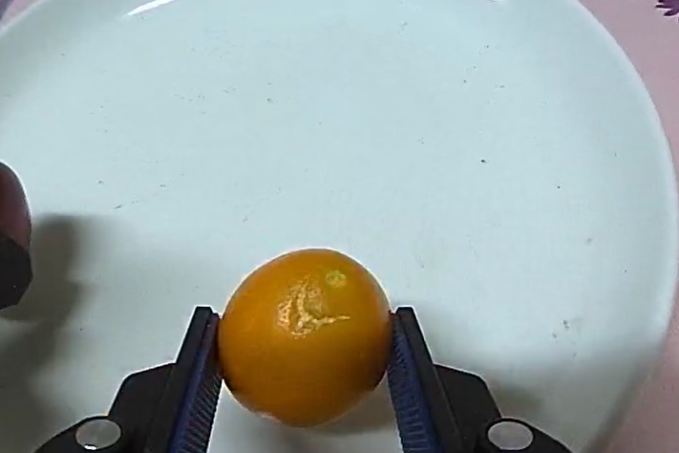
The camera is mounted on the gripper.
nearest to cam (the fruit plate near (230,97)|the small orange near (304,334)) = small orange
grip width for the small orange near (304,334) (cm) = 3.6
